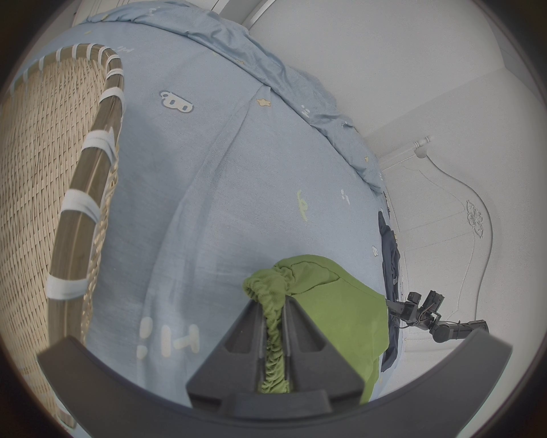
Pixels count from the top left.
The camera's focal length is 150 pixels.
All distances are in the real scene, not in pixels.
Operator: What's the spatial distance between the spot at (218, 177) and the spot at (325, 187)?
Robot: approx 9 inches
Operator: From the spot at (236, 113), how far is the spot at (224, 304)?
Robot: Estimated: 10 inches.
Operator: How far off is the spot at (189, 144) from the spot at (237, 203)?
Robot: roughly 3 inches
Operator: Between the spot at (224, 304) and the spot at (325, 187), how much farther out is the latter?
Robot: Something like 8 inches.
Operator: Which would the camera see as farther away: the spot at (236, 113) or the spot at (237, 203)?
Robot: The spot at (236, 113) is deeper.
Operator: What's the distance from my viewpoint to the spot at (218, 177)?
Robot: I'd estimate 6 inches.
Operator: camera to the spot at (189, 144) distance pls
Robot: I'd estimate 5 inches.
